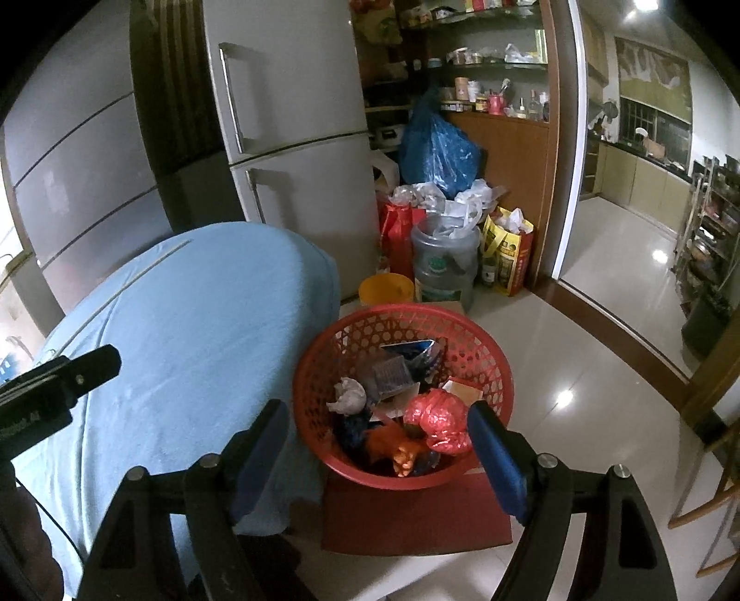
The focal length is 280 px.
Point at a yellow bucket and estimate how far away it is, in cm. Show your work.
Location: (384, 289)
Opposite edges: (358, 291), (414, 286)
Apparent span = √((414 − 358)² + (291 − 286)²) = 56 px
Actual span ≈ 20.7 cm
Distance from the camera = focal length × actual span ÷ apparent span = 280 × 20.7 ÷ 56 = 103.5 cm
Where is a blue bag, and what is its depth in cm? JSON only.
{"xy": [435, 153], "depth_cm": 116.7}
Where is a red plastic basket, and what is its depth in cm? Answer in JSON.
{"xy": [474, 358], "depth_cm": 36.6}
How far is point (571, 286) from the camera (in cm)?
129.0
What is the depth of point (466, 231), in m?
1.020
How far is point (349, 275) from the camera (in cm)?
127.0
